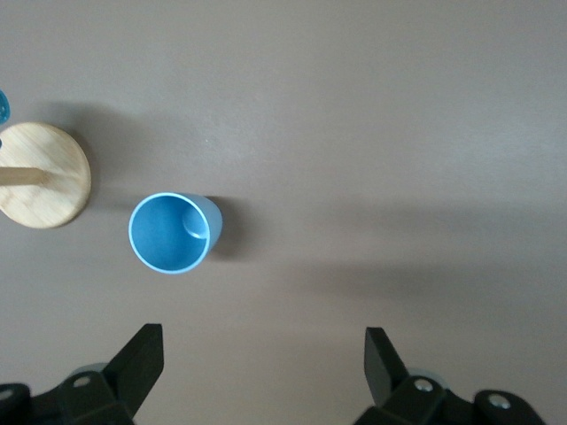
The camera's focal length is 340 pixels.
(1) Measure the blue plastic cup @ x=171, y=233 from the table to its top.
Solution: 4.0 inches.
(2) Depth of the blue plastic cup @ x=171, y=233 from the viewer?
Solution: 15.7 inches.
